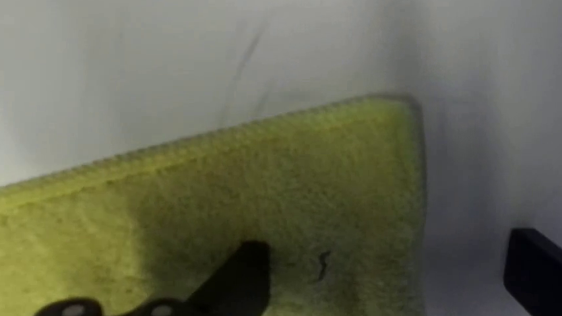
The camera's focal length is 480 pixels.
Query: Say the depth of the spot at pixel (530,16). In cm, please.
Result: 13
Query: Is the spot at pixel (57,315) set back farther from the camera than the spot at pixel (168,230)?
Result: no
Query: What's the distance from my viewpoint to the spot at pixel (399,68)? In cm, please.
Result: 13
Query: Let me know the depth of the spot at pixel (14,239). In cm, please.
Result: 14
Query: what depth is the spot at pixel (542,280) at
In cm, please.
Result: 13
